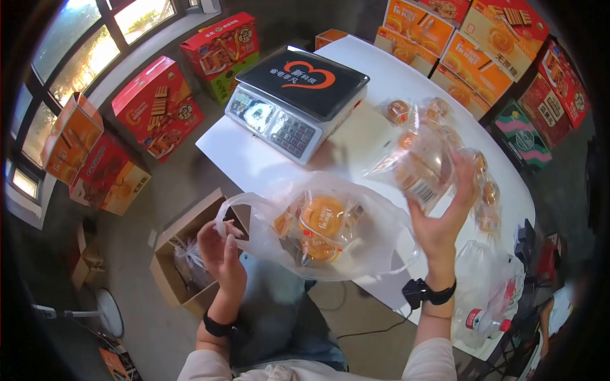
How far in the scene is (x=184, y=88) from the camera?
2.801ft

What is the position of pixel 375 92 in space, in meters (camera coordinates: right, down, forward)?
(0.273, -0.354, 0.645)

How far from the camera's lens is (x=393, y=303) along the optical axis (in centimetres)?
40.5

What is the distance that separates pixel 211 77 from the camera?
37.51 inches

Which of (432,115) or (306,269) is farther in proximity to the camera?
(432,115)

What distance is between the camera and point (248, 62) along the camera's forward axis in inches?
41.68

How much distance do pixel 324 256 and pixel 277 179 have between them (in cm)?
23.9

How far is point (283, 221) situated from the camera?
1.236 ft

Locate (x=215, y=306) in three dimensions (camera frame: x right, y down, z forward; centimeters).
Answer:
(-15.3, 20.8, 26.6)

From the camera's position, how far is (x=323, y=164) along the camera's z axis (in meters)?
0.514

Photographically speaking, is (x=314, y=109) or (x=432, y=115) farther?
(x=432, y=115)

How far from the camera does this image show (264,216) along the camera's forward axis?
316 mm

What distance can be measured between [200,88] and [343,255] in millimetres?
1367

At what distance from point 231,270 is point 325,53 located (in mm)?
859

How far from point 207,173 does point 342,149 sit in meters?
0.679

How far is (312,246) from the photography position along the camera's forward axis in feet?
1.250

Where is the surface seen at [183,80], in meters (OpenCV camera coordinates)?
(-0.657, -0.576, 0.806)

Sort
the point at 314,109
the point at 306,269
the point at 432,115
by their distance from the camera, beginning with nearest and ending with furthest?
the point at 306,269 < the point at 314,109 < the point at 432,115

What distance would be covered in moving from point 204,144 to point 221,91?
28.71 inches

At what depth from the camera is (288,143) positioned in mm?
496

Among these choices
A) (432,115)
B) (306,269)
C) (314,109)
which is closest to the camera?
(306,269)

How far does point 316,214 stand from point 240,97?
16.88 inches
